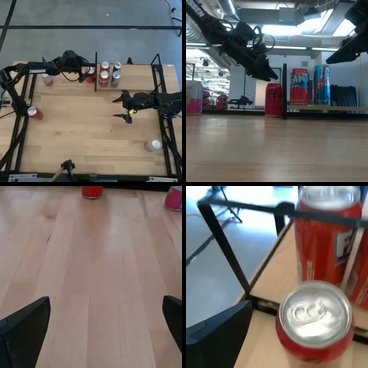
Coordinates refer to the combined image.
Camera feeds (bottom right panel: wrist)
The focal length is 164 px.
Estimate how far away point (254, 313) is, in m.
0.262
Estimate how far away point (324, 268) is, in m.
0.181
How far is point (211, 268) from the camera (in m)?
1.485
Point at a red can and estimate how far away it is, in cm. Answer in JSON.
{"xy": [315, 318], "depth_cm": 12.1}
